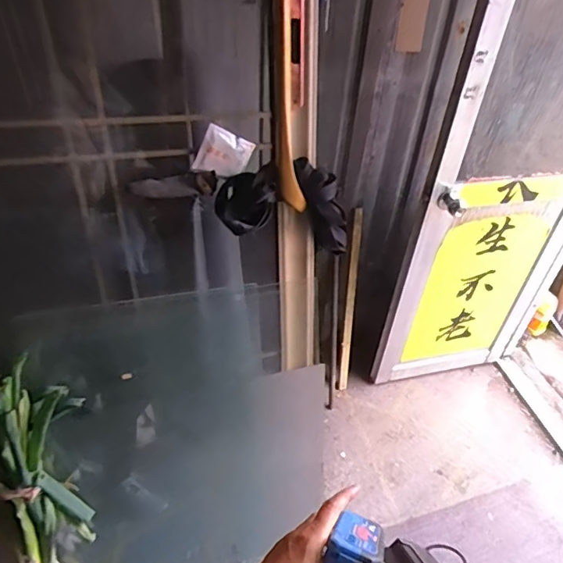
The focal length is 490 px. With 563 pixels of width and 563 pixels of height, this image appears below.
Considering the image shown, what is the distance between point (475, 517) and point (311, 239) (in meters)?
1.139

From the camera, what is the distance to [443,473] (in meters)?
1.653

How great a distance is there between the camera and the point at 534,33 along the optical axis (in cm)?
107.0

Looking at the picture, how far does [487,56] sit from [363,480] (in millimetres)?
1294

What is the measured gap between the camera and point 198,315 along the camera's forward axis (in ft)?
3.580

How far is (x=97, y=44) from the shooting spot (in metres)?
1.026

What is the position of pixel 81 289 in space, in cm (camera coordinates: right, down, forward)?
(-60.4, 2.7, 154.8)

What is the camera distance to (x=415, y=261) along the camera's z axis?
1489 mm

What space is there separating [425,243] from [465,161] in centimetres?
27.1

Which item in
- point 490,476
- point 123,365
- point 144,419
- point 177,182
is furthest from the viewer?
point 144,419

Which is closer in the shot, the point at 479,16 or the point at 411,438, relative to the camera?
the point at 479,16

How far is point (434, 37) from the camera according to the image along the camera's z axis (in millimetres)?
1268

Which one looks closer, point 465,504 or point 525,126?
point 525,126

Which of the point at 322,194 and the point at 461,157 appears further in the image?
the point at 461,157

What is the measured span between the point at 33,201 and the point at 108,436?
1.089 m

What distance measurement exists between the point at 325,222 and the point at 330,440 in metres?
0.959

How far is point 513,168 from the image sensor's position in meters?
1.328

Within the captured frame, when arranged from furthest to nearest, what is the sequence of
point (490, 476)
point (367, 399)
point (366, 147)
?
point (367, 399)
point (490, 476)
point (366, 147)

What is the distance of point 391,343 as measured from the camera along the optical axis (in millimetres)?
1736

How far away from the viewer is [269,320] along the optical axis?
1.171 metres

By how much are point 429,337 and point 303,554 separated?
4.769 ft

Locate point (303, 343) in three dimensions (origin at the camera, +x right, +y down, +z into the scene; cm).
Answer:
(5.7, 15.7, 123.3)

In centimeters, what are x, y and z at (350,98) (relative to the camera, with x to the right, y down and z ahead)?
(18.9, -48.9, 134.2)
